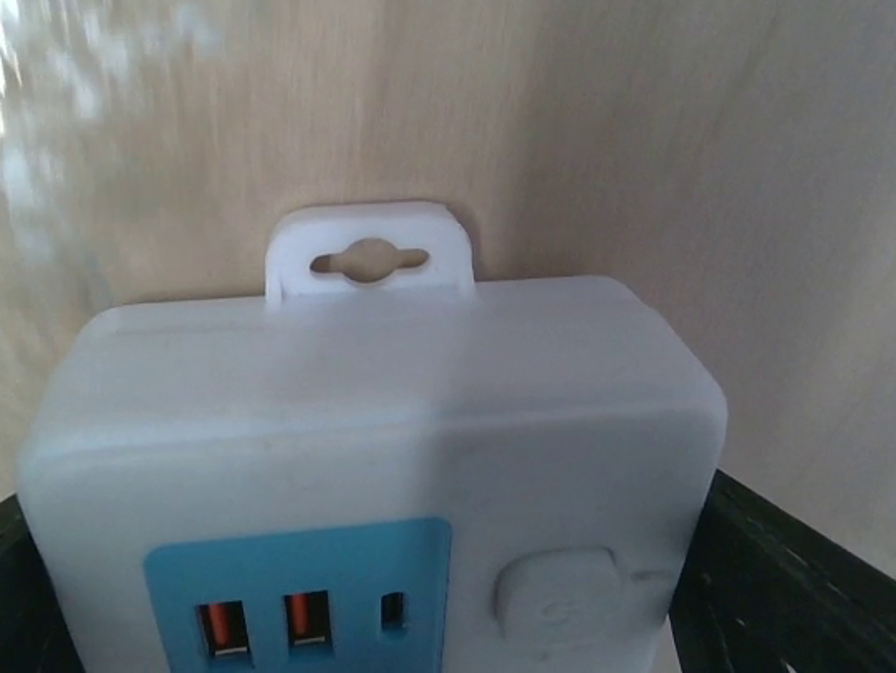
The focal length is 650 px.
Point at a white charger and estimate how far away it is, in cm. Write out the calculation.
Pixel: (423, 471)
Edge pixels: (30, 438), (721, 438)
Apparent size = 721 - 30 = 691 px
True size ≈ 6.9 cm
Distance from the camera = focal length · true size / apparent size = 650 · 6.9 / 691 = 6.5 cm
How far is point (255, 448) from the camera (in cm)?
6.1
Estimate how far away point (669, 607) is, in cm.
6.7
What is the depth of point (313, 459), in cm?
6.2
